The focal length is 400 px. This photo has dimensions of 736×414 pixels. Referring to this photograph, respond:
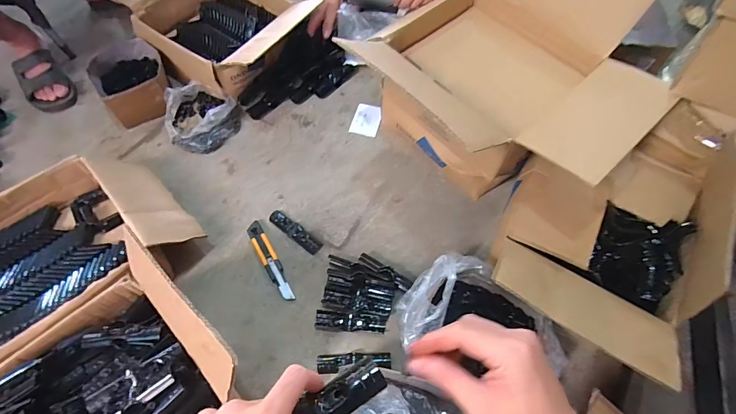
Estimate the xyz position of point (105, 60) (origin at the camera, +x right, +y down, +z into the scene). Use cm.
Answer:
(-66.5, -37.0, 100.6)

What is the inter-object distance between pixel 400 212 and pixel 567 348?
401 millimetres

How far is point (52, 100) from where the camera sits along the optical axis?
1.012 meters

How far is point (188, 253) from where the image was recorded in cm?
79.5

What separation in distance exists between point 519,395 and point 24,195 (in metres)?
0.904

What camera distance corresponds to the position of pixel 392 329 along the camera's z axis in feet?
2.357

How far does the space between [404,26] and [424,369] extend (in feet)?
2.184

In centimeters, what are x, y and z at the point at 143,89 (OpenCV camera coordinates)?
(-53.6, -28.0, 95.0)

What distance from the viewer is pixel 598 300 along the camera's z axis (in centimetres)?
58.5

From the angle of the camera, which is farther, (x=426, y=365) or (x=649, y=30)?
(x=649, y=30)

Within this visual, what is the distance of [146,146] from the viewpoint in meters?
0.971

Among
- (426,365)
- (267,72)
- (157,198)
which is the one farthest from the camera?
(267,72)

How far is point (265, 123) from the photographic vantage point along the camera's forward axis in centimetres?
98.8

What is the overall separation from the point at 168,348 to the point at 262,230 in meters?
0.306

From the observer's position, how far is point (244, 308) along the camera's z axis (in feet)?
2.451

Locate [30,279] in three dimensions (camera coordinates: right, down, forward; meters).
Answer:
(-0.607, 0.131, 0.714)

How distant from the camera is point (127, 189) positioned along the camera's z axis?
768 mm

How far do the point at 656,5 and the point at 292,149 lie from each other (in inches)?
39.78

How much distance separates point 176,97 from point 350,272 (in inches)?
24.56

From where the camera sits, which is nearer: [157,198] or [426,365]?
[426,365]

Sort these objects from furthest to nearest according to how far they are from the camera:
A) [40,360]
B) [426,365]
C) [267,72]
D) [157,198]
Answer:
[267,72]
[157,198]
[40,360]
[426,365]

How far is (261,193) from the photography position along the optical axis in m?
0.879

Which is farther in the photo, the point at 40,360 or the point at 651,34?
the point at 651,34
